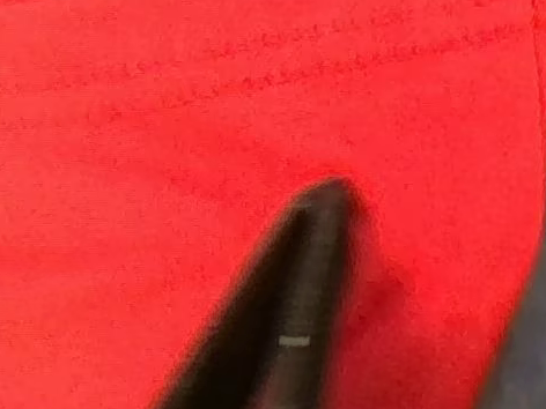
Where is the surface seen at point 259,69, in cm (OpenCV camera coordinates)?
(-0.1, -2.1, 12.2)

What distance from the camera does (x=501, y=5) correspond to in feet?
0.363

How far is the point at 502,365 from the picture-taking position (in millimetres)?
119

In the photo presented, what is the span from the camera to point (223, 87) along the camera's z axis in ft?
0.406

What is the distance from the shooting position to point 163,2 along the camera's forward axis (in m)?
0.128

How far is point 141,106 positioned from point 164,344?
3.8 cm

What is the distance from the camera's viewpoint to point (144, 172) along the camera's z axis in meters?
0.128

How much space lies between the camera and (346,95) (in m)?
0.118

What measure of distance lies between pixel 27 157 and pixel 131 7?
0.030 m

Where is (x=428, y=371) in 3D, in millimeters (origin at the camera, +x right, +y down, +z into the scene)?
(23, 24, 106)

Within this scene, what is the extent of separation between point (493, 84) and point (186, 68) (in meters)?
0.049

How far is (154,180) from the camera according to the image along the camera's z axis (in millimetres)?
127

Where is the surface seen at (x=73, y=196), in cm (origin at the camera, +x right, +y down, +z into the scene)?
(-3.1, -0.1, 13.0)

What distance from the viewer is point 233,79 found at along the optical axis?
123mm

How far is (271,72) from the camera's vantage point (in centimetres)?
12.1

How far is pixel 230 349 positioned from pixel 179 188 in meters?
0.047
